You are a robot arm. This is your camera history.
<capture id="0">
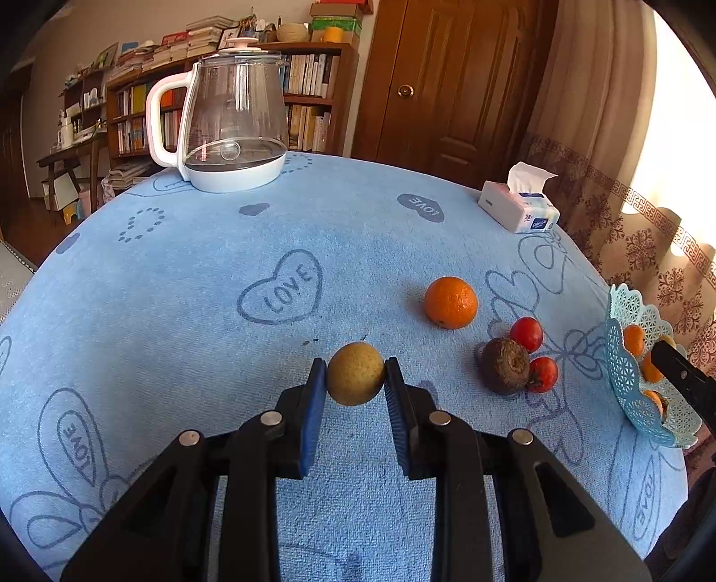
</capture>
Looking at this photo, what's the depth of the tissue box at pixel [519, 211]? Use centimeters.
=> ~33.5 centimeters
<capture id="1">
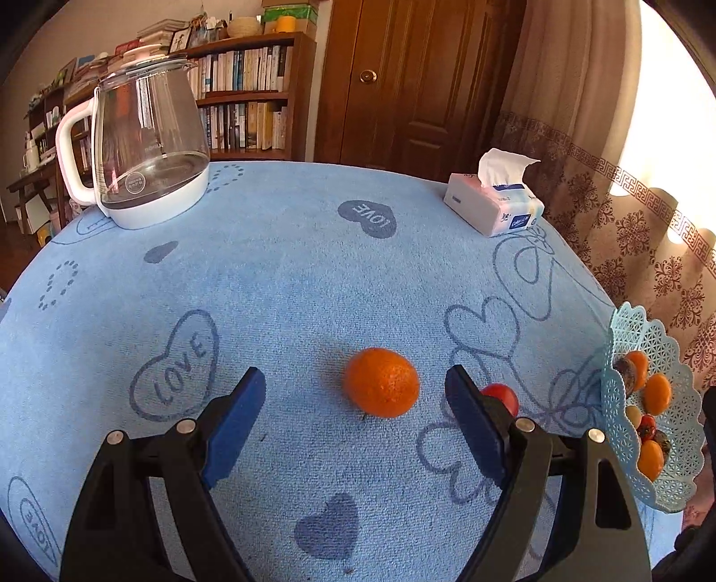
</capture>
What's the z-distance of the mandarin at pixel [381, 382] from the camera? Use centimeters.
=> ~12.4 centimeters
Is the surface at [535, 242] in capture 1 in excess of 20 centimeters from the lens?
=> yes
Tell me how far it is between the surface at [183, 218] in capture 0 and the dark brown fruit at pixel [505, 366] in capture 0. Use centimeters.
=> ~31.9 centimeters
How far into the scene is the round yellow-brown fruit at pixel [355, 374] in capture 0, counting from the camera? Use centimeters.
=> ~10.8 centimeters
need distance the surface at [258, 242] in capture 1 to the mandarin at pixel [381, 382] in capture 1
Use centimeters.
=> ~17.0 centimeters
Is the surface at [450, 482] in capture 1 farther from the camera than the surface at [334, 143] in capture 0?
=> no
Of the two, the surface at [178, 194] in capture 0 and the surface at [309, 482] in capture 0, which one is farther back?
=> the surface at [178, 194] in capture 0
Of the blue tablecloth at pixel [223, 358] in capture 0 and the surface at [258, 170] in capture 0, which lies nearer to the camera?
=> the blue tablecloth at pixel [223, 358] in capture 0
